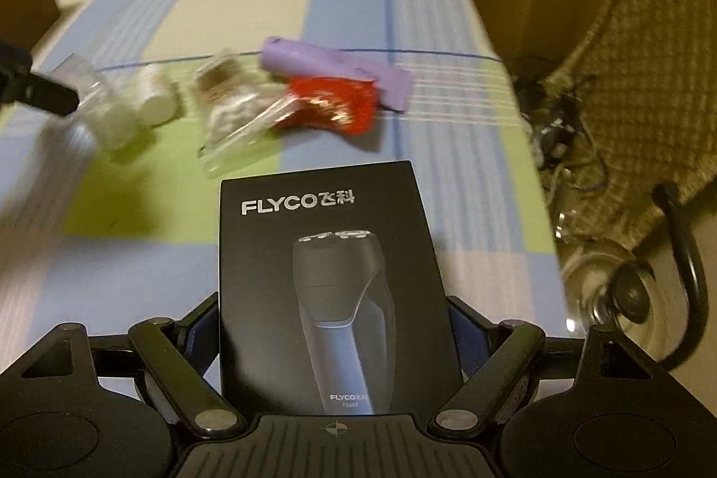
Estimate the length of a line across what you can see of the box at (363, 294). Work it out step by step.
Real size ≈ 6.7 cm
Edge pixels: (220, 307), (442, 288)
Size in the image = √((442 - 220)² + (307 - 288)²) = 223 px
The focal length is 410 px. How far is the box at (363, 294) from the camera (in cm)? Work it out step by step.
Depth = focal length × real size / size in the image = 410 × 6.7 / 223 = 12.3 cm
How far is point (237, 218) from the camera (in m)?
0.135
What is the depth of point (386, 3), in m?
0.352
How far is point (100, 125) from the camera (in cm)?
23.7
